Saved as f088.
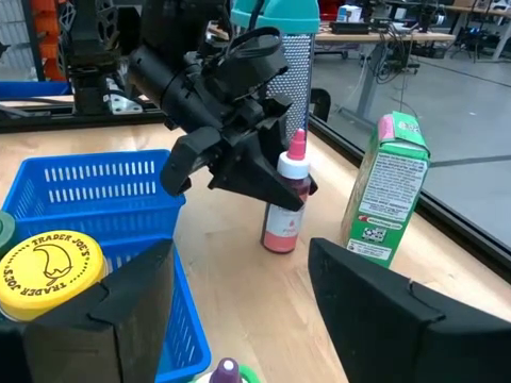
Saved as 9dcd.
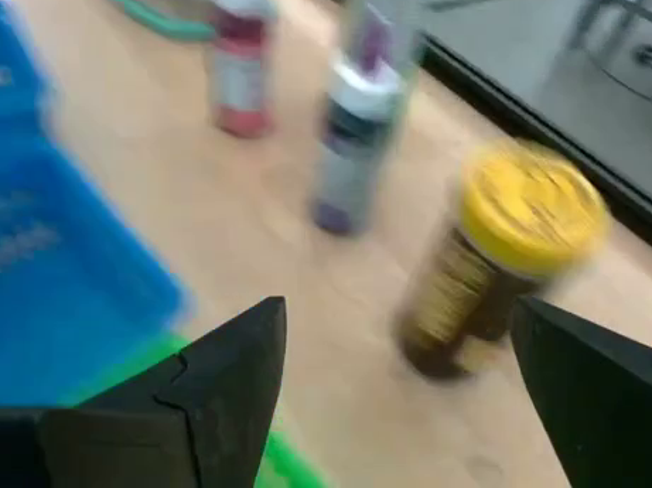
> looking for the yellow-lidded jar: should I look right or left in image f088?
left
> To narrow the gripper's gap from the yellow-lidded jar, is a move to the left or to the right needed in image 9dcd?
right
